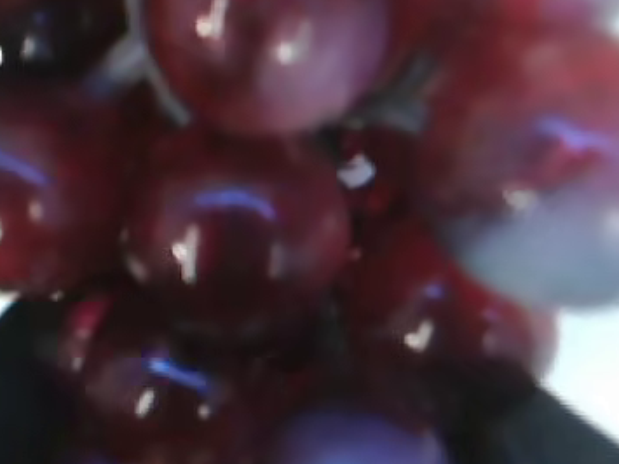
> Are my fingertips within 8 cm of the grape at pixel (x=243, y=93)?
yes
